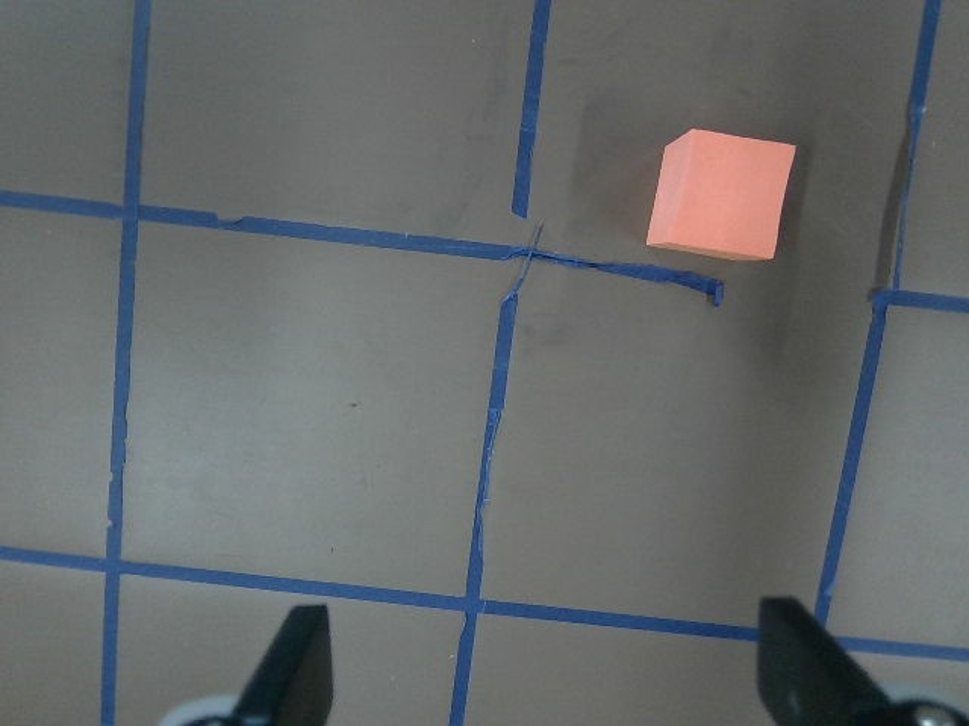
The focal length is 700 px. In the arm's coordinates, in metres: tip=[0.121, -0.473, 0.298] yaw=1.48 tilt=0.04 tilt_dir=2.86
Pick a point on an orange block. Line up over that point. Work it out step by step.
Orange block: at (718, 203)
Where the gripper would land: (506, 424)
Error right in the picture ≈ 0.117 m
Error up in the picture ≈ 0.129 m
Picture right, in the arm's axes = (cos(yaw), sin(yaw)) = (cos(1.48), sin(1.48)) = (0.091, 0.996)
Picture up, in the arm's axes = (-sin(yaw), cos(yaw)) = (-0.996, 0.091)
Move = error right × picture right + error up × picture up = 0.117 × (0.091, 0.996) + 0.129 × (-0.996, 0.091) = (-0.118, 0.128) m
Target = tip + move = (0.121, -0.473) + (-0.118, 0.128) = (0.003, -0.345) m
Distance to move = √((-0.118)² + 0.128²) = 0.174 m
Lined up before the move (within 0.02 m)? 0.174 ≥ 0.02, so no
